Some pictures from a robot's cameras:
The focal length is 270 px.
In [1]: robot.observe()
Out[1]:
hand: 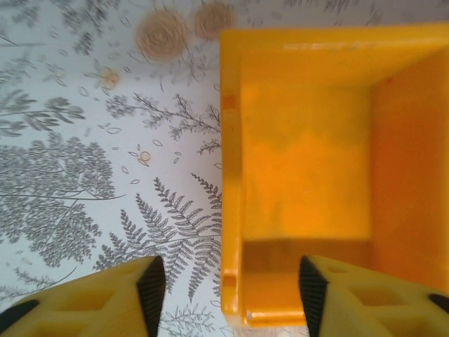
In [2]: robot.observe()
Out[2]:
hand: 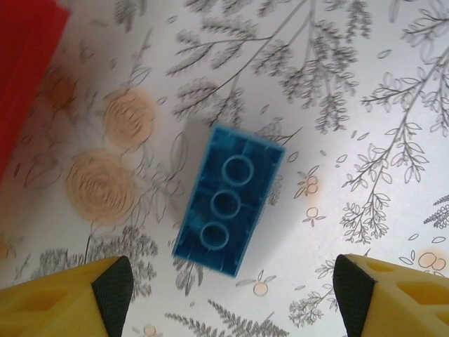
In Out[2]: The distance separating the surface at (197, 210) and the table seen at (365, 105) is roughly 9 centimetres.
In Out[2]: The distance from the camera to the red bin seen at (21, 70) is 11 centimetres.
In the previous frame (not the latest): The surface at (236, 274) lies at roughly 14 centimetres from the camera.
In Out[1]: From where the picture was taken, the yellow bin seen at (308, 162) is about 21 centimetres away.
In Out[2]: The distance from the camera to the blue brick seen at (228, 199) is 12 centimetres.
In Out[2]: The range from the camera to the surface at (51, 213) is 15 centimetres.
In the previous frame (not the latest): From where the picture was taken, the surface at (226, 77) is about 13 centimetres away.
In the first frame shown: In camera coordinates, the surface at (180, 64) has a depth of 21 centimetres.
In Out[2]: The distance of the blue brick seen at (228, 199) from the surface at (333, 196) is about 6 centimetres.
